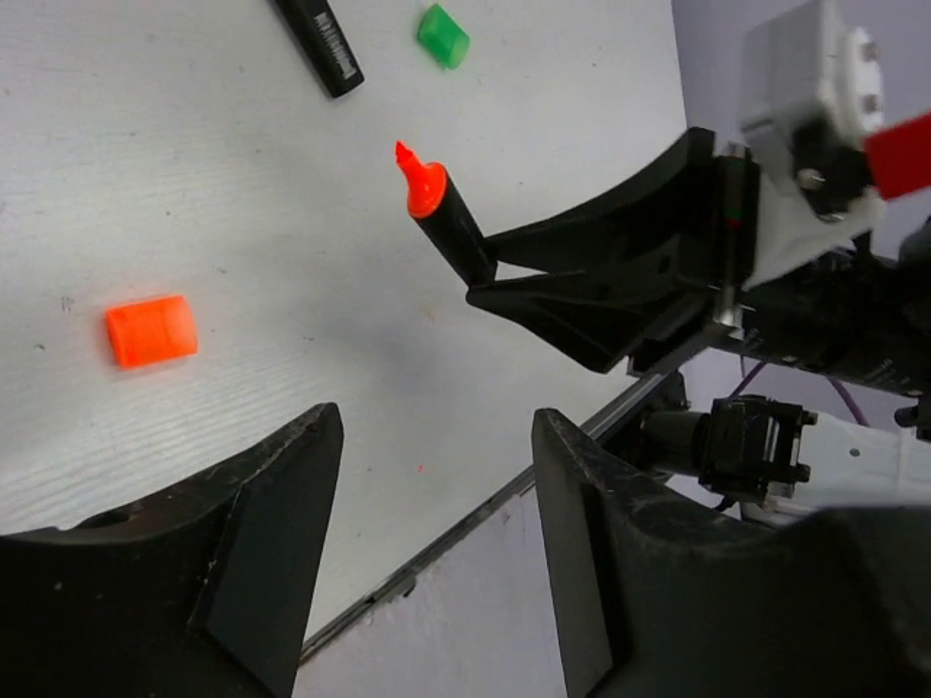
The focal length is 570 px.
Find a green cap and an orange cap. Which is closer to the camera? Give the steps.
Green cap: pixel (441, 35), depth ~ 35.7 cm
Orange cap: pixel (150, 330), depth ~ 23.9 cm
Comparison: 23.9 < 35.7
Closer: orange cap
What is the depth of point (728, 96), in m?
0.66
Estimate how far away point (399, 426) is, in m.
0.35
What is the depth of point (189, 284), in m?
0.26
